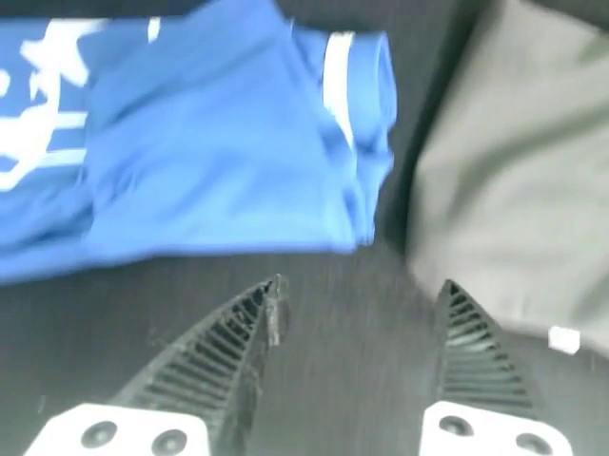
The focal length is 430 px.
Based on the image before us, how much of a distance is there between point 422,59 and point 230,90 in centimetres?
10.6

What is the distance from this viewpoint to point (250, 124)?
9.15 inches

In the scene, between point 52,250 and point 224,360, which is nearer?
point 224,360

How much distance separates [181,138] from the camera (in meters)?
0.226

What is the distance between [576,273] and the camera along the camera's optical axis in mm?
225

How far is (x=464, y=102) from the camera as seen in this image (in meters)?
0.226

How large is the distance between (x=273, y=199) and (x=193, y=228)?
4.5cm

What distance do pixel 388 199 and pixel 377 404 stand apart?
127 mm

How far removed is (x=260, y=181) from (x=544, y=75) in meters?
0.153

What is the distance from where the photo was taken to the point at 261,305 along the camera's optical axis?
0.380 ft

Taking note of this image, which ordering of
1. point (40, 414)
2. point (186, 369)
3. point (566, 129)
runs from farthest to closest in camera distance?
1. point (40, 414)
2. point (566, 129)
3. point (186, 369)

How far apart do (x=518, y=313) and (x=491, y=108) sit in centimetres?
10.8

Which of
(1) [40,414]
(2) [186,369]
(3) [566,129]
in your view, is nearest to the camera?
(2) [186,369]

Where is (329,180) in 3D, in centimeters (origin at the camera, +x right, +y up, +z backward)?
(1.6, 2.3, -23.7)

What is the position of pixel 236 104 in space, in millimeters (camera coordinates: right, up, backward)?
(-34, 63, -231)

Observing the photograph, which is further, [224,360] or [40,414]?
[40,414]

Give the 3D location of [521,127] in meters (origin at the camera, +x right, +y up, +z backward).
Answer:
(0.112, 0.048, -0.219)

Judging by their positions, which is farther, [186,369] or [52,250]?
[52,250]

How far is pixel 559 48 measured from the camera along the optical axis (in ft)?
0.709

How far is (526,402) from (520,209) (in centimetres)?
15.9

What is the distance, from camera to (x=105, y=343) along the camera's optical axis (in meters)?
0.265

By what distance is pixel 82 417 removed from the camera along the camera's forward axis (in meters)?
0.075

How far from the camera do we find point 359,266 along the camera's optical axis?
0.256 meters
